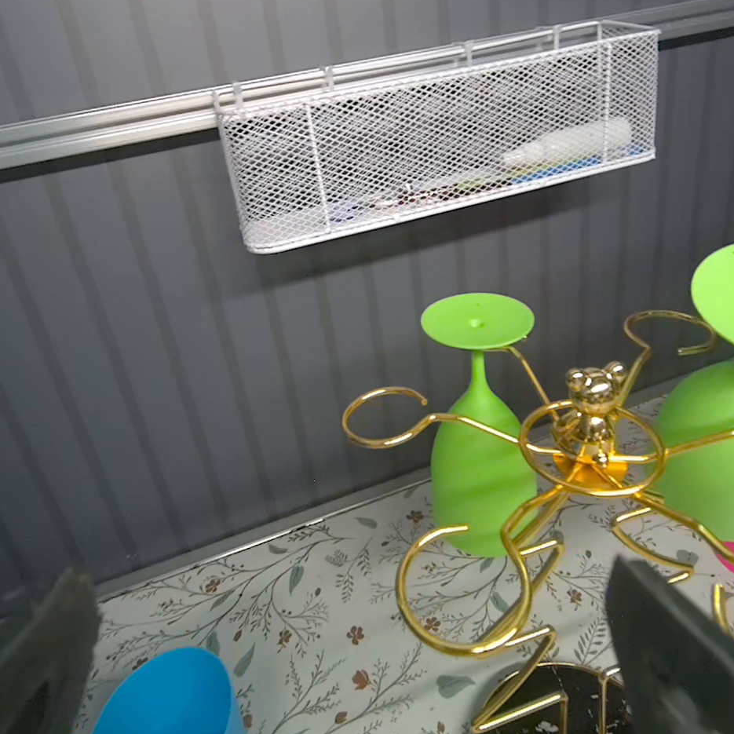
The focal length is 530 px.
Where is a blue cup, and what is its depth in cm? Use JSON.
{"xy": [171, 717], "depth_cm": 35.1}
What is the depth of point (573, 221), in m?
0.65
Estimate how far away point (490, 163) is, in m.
0.50
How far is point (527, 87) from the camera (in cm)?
45.4
